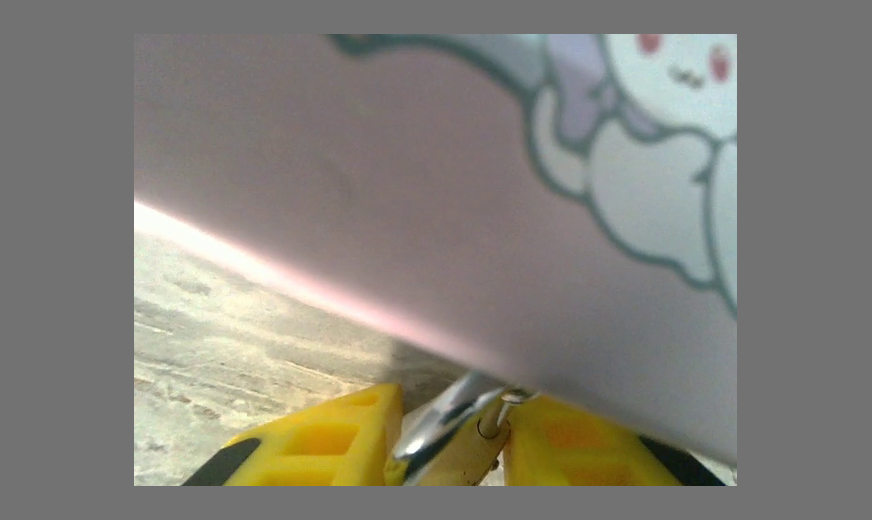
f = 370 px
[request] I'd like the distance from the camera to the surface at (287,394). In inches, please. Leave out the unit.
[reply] 3.4
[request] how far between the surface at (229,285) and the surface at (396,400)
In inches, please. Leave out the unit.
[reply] 1.7
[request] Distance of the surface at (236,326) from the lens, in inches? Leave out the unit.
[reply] 3.2
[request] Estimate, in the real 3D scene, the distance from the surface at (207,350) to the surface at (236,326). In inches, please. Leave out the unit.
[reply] 0.3
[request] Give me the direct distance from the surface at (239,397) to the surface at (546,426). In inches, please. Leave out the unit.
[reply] 2.6
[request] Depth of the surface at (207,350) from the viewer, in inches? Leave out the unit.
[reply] 3.1
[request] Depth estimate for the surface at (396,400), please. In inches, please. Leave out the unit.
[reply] 3.1
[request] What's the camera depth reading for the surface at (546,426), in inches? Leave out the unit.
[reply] 2.7
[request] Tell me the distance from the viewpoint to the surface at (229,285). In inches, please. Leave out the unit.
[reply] 3.2
